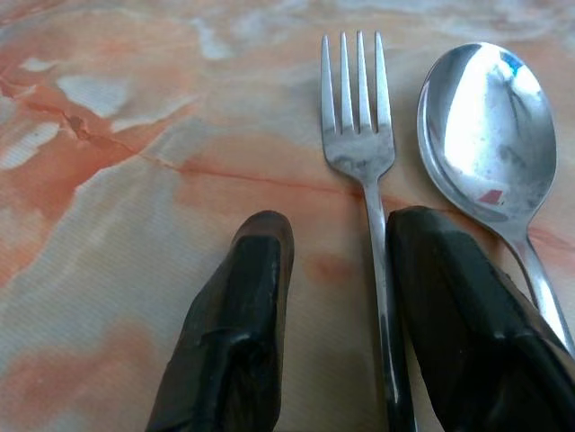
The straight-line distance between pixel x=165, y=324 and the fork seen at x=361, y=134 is 3.4 in.
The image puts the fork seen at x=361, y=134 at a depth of 4.9 in.
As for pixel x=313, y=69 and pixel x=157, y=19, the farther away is pixel x=157, y=19.
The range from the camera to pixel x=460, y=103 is 4.2 in.
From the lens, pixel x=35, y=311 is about 4.1 in away.
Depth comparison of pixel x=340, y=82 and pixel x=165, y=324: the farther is pixel x=340, y=82.
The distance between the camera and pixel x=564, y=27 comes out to 6.0 in.
